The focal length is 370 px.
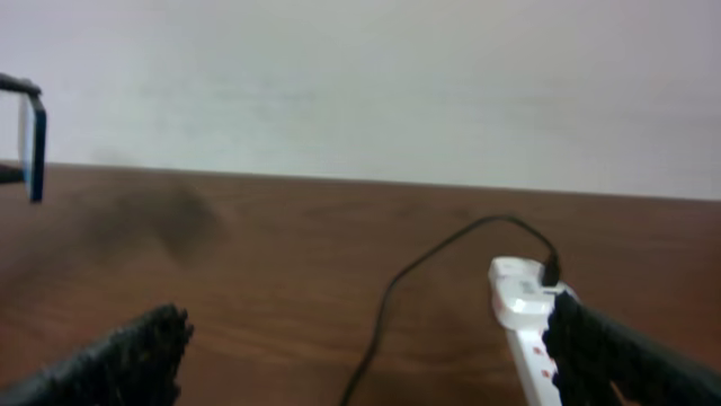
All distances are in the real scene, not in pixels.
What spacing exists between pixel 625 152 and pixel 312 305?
542mm

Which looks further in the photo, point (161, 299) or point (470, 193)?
point (470, 193)

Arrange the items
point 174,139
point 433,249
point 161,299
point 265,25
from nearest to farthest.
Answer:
point 161,299, point 433,249, point 265,25, point 174,139

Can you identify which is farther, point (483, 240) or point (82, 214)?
point (82, 214)

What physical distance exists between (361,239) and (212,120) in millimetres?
327

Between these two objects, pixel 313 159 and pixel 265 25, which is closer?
pixel 265 25

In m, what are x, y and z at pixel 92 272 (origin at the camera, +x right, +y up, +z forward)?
(-0.334, -0.090, 0.458)

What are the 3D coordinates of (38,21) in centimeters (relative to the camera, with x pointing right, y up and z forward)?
(-48.1, 27.1, 54.8)

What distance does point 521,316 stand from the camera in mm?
336

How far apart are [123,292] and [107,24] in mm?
401

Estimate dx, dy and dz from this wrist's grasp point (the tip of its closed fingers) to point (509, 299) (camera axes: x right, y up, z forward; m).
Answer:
(0.142, -0.056, 0.244)

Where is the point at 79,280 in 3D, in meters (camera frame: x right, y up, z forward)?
(-0.343, -0.097, 0.447)

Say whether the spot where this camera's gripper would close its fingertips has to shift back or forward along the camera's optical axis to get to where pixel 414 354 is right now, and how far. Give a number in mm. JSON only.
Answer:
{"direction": "forward", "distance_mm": 258}

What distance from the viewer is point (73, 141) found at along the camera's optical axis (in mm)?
652

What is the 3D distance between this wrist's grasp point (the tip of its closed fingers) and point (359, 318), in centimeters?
31.0

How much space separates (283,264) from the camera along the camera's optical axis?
1.523ft

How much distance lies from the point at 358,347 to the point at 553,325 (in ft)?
0.971

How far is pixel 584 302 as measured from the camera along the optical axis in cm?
40.2

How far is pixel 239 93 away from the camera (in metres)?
0.580

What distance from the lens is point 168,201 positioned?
595 millimetres

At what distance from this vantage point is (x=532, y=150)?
0.589 m

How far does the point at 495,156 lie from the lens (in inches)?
23.60

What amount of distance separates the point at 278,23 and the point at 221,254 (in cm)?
33.4

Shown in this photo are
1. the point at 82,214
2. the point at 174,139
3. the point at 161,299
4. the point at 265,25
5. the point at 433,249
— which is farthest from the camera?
the point at 174,139

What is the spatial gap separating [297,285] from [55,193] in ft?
1.656

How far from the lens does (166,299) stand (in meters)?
0.417

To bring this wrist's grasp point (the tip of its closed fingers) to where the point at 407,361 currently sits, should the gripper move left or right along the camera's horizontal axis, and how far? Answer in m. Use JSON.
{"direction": "right", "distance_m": 0.048}
